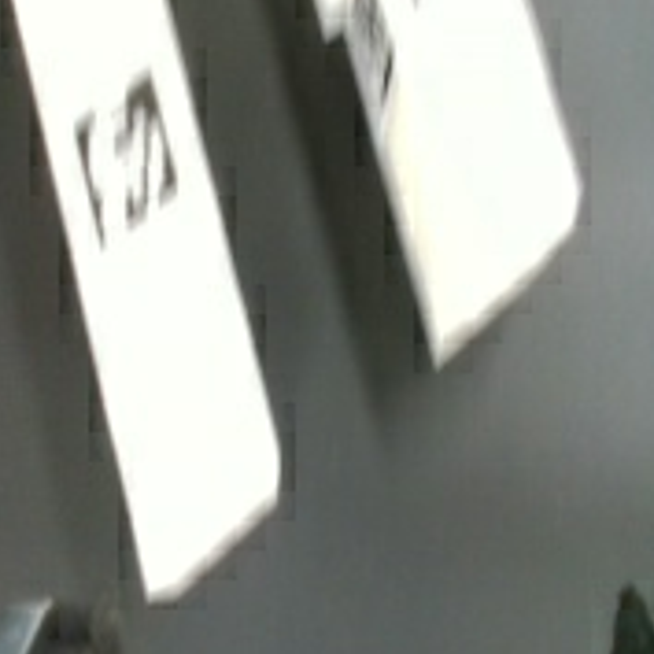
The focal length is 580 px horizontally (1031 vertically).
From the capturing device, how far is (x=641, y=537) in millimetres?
167

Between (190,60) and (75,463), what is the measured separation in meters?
0.073

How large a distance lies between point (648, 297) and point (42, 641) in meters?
0.170

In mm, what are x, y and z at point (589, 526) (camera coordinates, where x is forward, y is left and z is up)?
(166, -75, -32)

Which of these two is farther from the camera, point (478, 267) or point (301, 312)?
point (301, 312)

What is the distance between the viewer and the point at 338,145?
176 mm

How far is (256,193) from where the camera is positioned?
172 mm

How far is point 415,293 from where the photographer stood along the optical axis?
17.2cm

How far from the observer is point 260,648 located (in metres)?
0.156

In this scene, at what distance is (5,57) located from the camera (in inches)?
6.80

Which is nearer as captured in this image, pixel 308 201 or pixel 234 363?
pixel 234 363

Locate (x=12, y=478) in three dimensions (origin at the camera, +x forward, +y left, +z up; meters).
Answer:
(0.158, 0.084, -0.023)

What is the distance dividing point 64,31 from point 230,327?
0.190 feet

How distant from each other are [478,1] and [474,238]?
35mm

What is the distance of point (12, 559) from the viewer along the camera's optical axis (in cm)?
15.5

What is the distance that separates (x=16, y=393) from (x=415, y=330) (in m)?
0.112

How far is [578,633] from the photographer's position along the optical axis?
0.531 feet

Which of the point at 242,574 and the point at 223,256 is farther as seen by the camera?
the point at 242,574

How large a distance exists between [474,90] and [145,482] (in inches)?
3.72

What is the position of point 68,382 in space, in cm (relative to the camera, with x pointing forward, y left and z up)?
(16.2, 7.1, -0.9)

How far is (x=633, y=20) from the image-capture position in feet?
0.621
